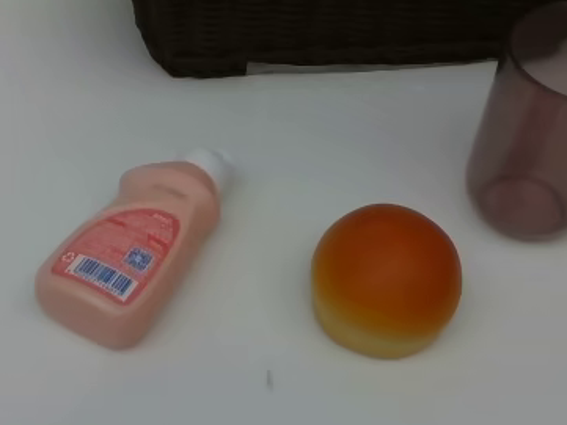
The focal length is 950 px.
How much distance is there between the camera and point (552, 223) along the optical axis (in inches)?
19.31

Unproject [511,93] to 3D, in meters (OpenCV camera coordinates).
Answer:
(0.101, -0.053, 0.447)

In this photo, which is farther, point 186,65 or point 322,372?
point 186,65

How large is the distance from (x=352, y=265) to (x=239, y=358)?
6.9 cm

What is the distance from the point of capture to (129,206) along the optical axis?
461mm

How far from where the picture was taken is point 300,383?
1.444 feet

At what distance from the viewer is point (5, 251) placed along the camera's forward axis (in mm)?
480

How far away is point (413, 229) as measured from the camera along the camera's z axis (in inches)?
17.49

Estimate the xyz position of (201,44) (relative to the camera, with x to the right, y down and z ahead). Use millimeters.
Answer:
(-47, -97, 554)

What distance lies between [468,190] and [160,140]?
0.562 feet

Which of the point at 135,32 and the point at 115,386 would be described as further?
the point at 135,32

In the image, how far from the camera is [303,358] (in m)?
0.450

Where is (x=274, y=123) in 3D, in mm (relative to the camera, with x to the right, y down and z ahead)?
(-6, -52, 559)

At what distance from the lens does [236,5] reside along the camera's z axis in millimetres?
531

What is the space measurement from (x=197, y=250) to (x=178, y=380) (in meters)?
0.079

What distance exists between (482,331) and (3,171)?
26.7 centimetres

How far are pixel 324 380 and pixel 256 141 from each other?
0.162m

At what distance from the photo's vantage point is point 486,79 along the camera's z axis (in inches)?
23.47

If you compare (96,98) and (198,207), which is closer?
(198,207)

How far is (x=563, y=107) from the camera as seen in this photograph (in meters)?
0.427

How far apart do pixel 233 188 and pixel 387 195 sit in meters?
0.083
